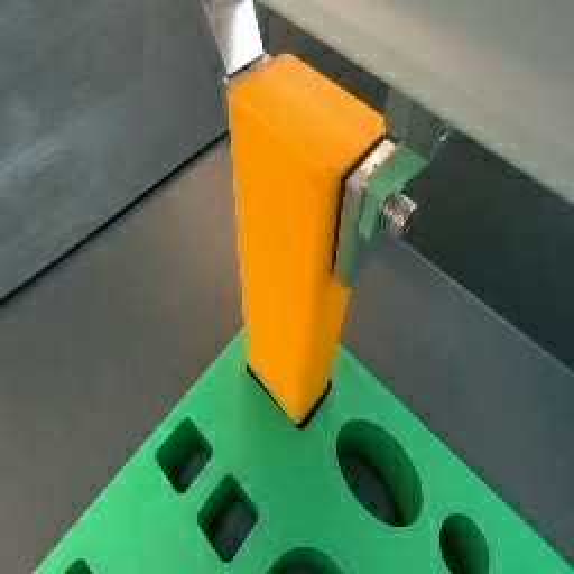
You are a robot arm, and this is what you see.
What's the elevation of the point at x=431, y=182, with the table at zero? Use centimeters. 5.7 cm
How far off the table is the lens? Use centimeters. 26.2 cm
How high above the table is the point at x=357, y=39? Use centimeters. 22.6 cm
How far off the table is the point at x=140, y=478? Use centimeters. 4.8 cm
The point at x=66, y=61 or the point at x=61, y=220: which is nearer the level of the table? the point at x=61, y=220
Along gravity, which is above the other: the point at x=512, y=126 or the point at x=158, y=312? the point at x=512, y=126
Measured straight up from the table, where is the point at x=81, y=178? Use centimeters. 3.0 cm
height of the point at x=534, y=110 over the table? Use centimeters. 22.8 cm
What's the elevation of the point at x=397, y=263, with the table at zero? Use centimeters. 0.0 cm
